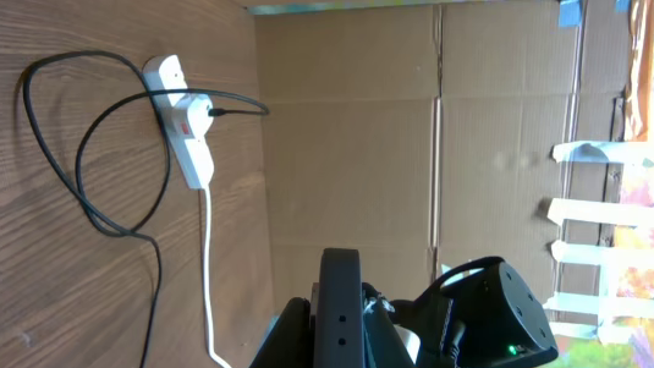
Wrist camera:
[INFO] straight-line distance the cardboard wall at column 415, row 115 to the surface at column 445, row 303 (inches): 30.2
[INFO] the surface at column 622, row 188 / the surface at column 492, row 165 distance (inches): 12.1
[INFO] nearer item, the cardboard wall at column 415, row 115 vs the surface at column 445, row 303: surface at column 445, row 303
